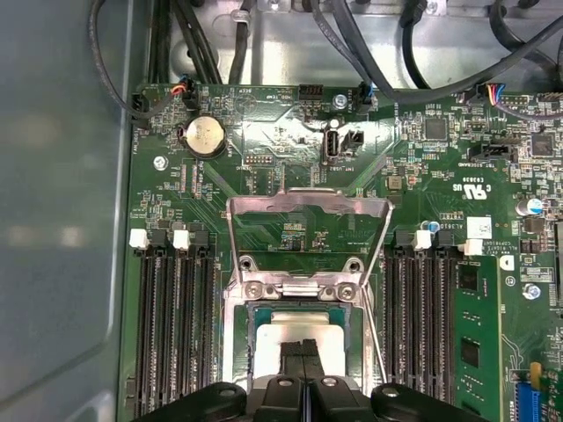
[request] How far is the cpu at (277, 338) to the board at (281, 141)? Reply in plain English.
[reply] They're about 10.1 cm apart.
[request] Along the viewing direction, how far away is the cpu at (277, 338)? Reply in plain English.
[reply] 16.9 cm from the camera.
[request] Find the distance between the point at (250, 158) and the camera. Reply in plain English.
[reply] Close to 18.5 cm.
